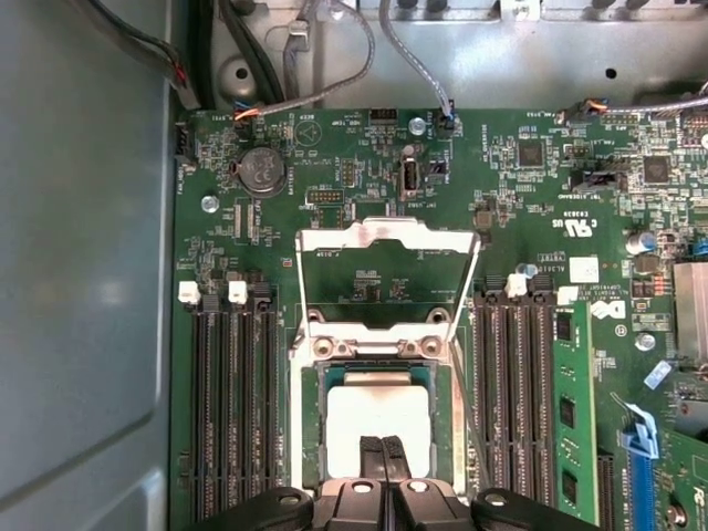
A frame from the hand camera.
Query: Distance from pixel 635,482 to pixel 142,299 in millimetres? A rough figure will do.
Result: Best guess: 222mm.
Query: Pixel 142,299 vs pixel 394,505, which is nearer the lens?
Result: I'd say pixel 394,505.
Query: Pixel 451,83 or pixel 635,482, which one's closer?
Result: Pixel 635,482 is closer to the camera.
Query: So how far away from us is pixel 407,340 in this picture in millimetres? A rough figure will do.
Result: About 188mm from the camera.
Query: Q: distance between pixel 518,392 and pixel 394,505 in millimetres? A rough figure will do.
Result: Just about 101mm.
